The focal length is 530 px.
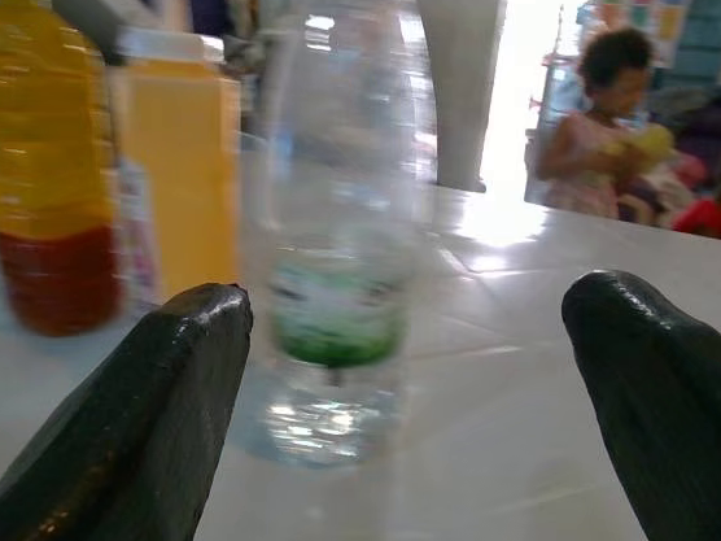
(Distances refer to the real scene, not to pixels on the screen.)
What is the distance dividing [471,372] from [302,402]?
0.125 metres

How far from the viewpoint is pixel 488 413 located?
0.261 m

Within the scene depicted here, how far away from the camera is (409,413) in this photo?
10.10 inches

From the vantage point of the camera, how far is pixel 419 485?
0.706 feet

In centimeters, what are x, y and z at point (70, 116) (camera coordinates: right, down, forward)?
(-14.5, -7.7, 26.1)

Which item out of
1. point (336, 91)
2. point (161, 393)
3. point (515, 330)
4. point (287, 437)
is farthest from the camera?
point (515, 330)

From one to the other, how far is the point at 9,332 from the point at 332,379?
8.49 inches

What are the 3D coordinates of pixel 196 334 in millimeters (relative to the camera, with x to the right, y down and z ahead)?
(-23, 9, 74)

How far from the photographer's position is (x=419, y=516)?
7.88 inches

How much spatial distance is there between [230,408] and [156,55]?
17.7cm

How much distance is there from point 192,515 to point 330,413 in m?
0.130

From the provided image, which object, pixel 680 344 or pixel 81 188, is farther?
pixel 81 188

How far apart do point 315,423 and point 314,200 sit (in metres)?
0.090

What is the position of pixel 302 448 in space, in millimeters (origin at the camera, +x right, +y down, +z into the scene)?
(-24, 74, 217)

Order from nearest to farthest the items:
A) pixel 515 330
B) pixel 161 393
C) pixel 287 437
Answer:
pixel 161 393 < pixel 287 437 < pixel 515 330

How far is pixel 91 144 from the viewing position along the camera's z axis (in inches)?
10.76

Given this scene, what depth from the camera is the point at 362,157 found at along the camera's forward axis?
6.70 inches

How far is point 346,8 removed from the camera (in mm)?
165

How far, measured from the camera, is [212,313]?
0.081m

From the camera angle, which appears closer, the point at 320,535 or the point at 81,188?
the point at 320,535

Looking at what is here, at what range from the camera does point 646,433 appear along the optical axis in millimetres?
75

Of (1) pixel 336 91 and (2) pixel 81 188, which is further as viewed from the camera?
(2) pixel 81 188

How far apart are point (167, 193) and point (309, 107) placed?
0.091 meters
